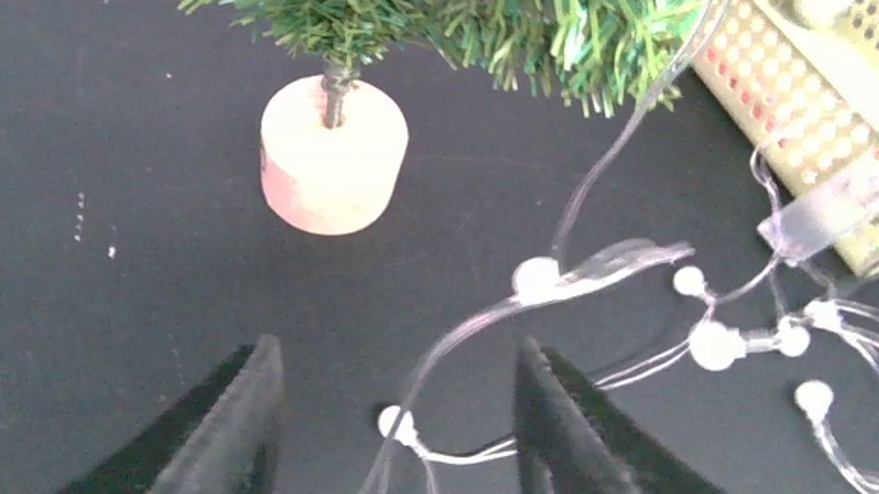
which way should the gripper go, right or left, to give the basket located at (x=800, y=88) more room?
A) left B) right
A

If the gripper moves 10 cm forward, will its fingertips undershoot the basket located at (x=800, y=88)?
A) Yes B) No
A

